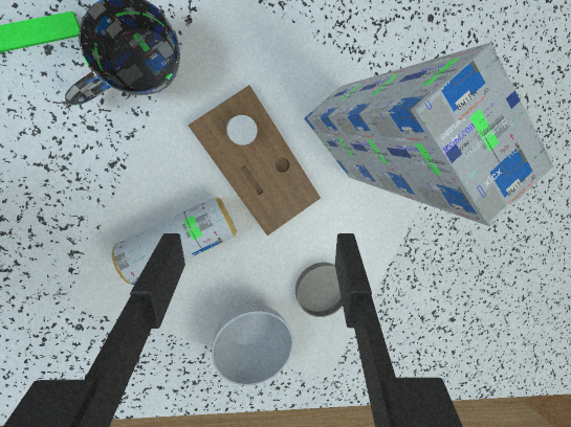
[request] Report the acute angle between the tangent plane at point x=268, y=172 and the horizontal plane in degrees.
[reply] approx. 0 degrees
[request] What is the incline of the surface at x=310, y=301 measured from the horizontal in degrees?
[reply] approx. 1 degree
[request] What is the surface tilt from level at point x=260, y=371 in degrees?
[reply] approx. 79 degrees
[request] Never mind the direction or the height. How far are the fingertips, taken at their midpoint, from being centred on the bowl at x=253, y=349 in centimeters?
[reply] approx. 22.4 cm
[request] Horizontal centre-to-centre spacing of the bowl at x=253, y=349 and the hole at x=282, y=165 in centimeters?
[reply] approx. 23.0 cm
